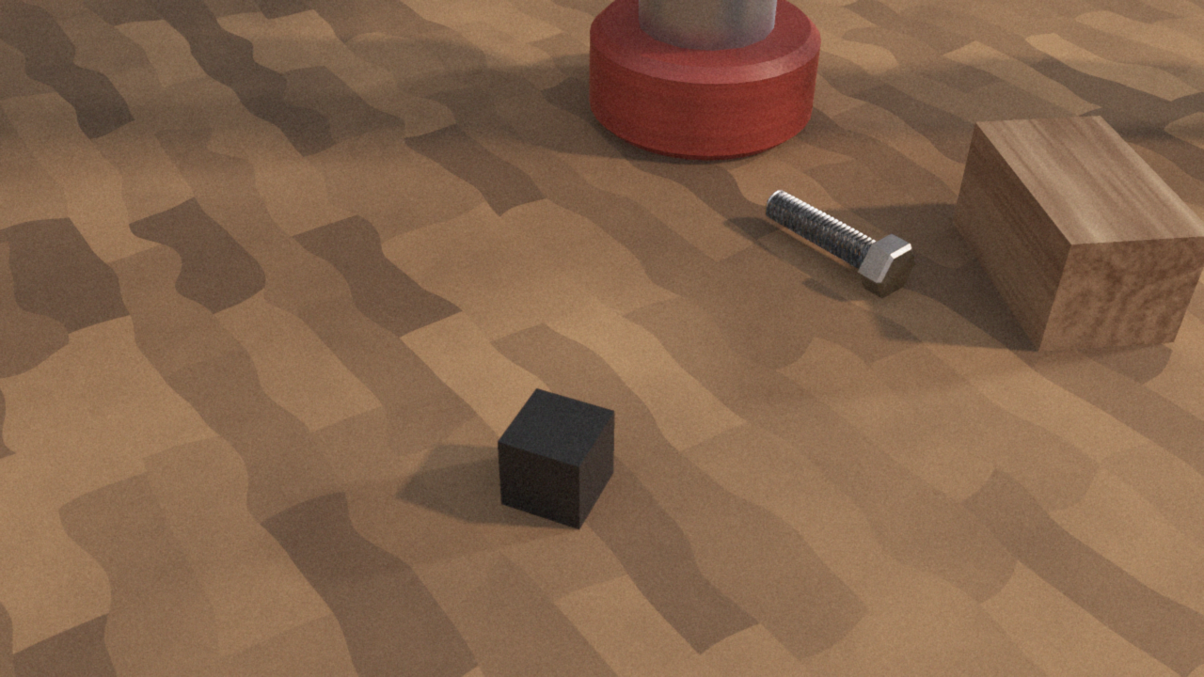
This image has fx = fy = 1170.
The Euclidean distance from the point at (408, 424) to the block at (1078, 233) measures 7 inches.
The vector from the bolt at (846, 244) to the point at (5, 401) has a length of 9 inches.
From the point at (592, 405) to the point at (673, 77) it is 6 inches.
